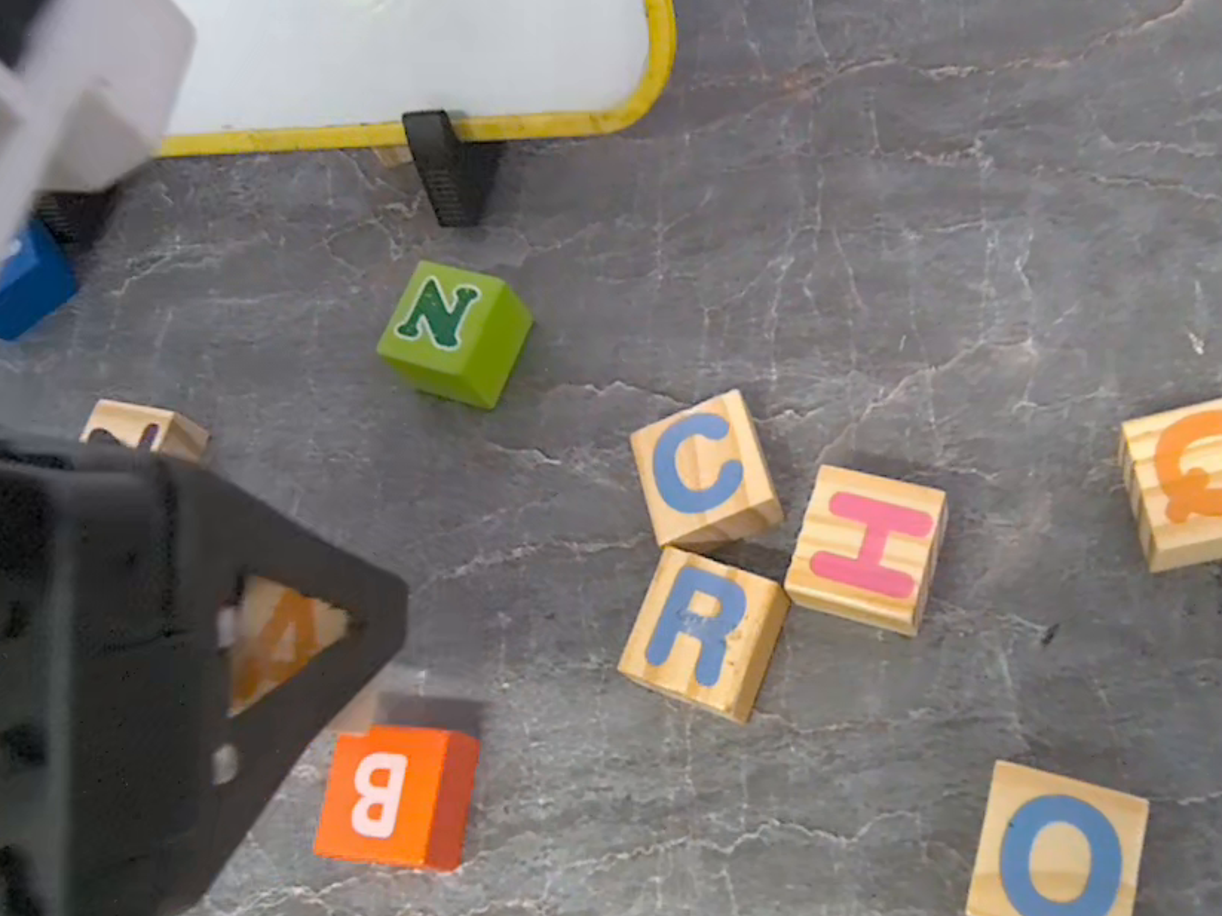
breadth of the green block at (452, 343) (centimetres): 3.4
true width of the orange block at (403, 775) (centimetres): 3.3
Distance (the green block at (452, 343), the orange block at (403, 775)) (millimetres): 106
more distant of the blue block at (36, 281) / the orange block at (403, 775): blue block
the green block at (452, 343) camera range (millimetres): 264
